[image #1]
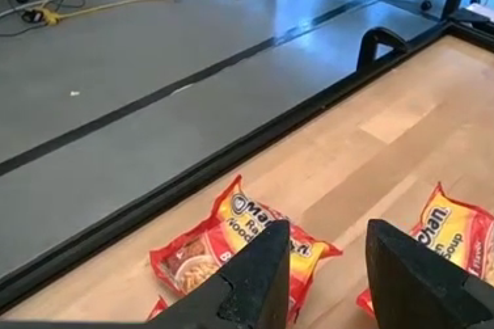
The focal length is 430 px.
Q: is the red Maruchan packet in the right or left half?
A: Right.
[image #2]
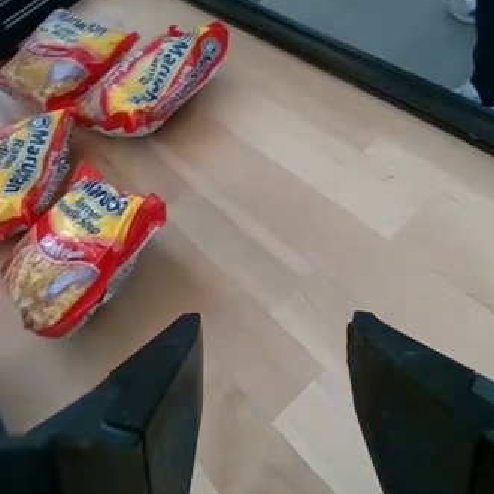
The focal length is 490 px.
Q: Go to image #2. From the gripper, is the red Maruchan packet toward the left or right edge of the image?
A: Left.
